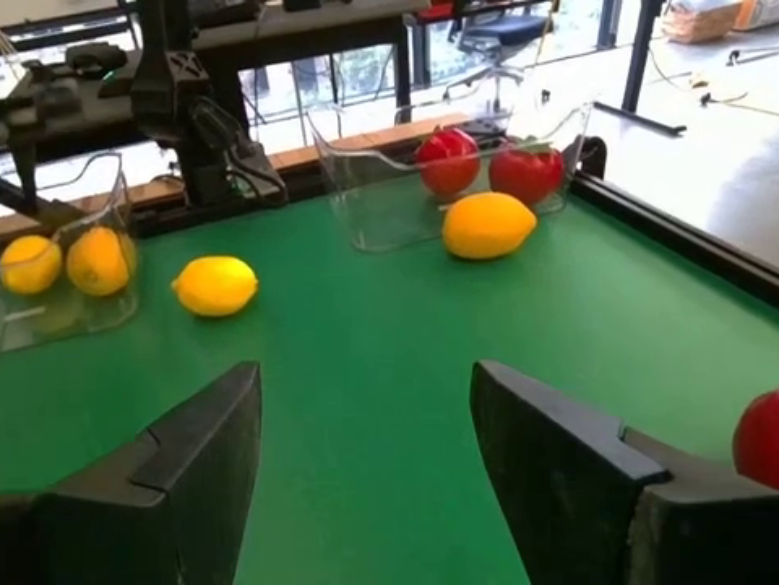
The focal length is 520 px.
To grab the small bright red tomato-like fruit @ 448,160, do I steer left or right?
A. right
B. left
A
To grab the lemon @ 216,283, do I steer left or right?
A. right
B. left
B
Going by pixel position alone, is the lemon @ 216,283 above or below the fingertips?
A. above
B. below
A
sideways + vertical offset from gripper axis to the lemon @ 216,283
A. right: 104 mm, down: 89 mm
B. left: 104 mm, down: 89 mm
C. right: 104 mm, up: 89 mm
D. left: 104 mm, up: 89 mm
B
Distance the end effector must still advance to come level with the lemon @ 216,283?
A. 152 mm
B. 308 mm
B
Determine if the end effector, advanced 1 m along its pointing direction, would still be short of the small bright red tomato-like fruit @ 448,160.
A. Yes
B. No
B
